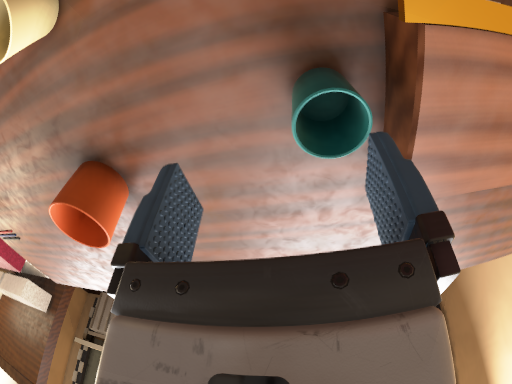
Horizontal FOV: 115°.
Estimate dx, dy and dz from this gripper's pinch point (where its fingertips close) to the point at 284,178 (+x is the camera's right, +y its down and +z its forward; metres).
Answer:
(0.026, -0.008, 0.187)

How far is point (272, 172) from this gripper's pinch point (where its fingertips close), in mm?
181

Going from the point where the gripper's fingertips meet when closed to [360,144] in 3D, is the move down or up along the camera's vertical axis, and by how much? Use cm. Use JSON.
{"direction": "up", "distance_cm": 3.1}

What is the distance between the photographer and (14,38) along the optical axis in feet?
0.39

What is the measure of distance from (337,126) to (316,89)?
0.07m

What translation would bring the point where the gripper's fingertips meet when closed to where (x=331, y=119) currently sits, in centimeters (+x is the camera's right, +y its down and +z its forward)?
(6.6, -6.4, 11.2)

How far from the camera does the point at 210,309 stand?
2.40 inches

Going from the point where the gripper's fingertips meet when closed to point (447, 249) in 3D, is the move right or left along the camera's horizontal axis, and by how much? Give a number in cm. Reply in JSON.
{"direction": "right", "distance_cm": 4.8}

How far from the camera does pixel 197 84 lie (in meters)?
0.23

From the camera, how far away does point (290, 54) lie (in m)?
0.21

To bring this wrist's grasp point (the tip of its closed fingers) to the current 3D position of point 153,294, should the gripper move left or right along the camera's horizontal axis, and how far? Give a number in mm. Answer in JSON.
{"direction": "left", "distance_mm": 41}

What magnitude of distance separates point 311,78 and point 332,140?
0.197 ft

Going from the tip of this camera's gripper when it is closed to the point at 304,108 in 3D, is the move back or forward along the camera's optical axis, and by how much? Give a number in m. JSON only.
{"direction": "forward", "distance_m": 0.106}

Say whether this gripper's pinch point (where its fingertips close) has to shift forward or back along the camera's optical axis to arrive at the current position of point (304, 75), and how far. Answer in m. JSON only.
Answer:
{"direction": "forward", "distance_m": 0.080}

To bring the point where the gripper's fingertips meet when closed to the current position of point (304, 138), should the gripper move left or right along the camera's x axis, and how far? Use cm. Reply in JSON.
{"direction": "right", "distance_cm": 3.2}

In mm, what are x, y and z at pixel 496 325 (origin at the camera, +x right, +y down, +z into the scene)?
(1658, 920, 1019)

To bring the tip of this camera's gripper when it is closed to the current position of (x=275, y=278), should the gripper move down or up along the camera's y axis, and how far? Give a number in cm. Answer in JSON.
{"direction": "down", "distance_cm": 3.1}

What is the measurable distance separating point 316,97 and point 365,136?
2.53 inches

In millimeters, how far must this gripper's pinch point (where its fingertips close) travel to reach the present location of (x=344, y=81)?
115

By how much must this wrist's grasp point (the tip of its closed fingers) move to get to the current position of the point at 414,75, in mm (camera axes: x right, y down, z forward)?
(108, -78, 20)
